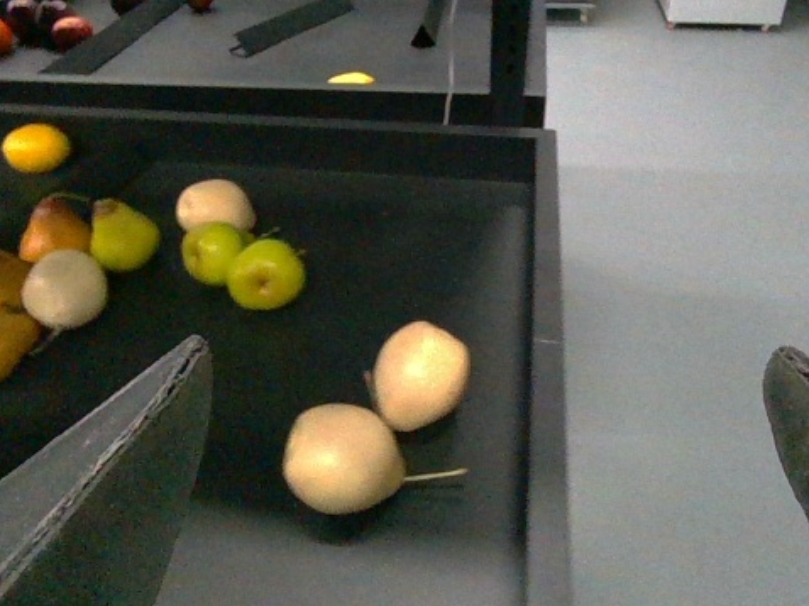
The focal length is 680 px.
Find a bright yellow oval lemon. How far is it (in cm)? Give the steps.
Location: (38, 146)
Opposite edges: (36, 124), (36, 173)
Size in the image = 173 - 124 = 49 px
Real size ≈ 7.0 cm
Depth = focal length * real size / size in the image = 680 * 7.0 / 49 = 97.1 cm
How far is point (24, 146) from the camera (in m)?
0.93
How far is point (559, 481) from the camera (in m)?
0.46
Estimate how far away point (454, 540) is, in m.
0.49
